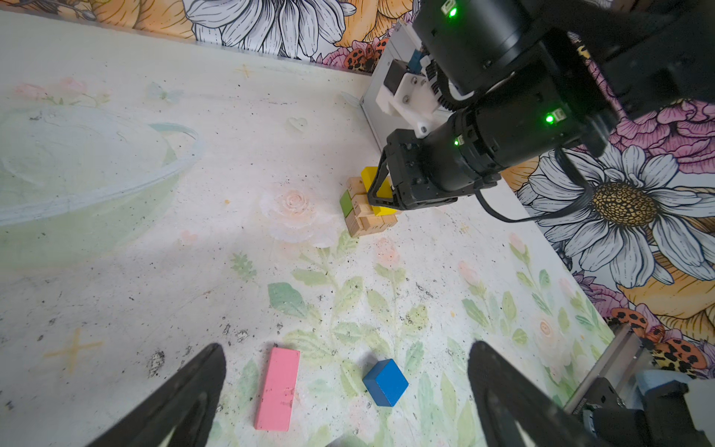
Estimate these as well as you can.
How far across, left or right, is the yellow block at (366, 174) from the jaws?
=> right 2.7 centimetres
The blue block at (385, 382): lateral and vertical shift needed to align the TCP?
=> right 4.0 centimetres and down 17.3 centimetres
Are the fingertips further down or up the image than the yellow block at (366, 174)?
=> down
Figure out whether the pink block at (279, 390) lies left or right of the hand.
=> left
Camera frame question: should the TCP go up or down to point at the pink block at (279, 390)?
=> down
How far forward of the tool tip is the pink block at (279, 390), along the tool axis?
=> 8.0 centimetres
